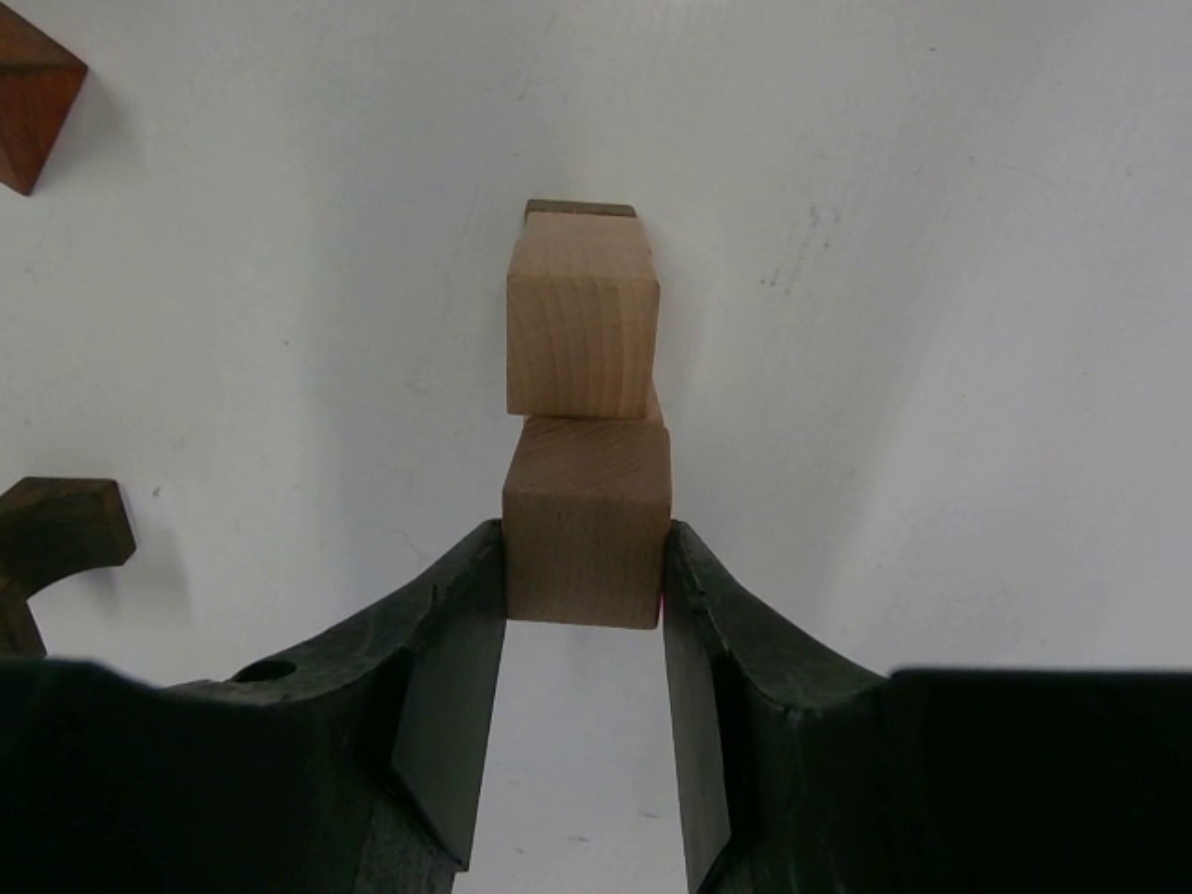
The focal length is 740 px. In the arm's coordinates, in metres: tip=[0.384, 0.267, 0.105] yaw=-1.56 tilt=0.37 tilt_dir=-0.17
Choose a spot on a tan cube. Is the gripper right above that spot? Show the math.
Tan cube: pixel (589, 483)
Spot straight below the gripper: (585, 534)
Gap right in the picture ≈ 0.000 m
Gap up in the picture ≈ 0.017 m
Picture right, in the arm's axes = (cos(yaw), sin(yaw)) = (cos(-1.56), sin(-1.56)) = (0.011, -1.000)
Picture up, in the arm's axes = (-sin(yaw), cos(yaw)) = (1.000, 0.011)
Move = gap right * picture right + gap up * picture up = 0.000 * (0.011, -1.000) + 0.017 * (1.000, 0.011) = (0.017, 0.000) m
Goal = tip + move = (0.384, 0.267) + (0.017, 0.000) = (0.401, 0.267) m
Distance to move = sqrt(0.017^2 + 0.000^2) = 0.017 m
Lined up (within 0.02 m)? 0.017 < 0.02, so yes
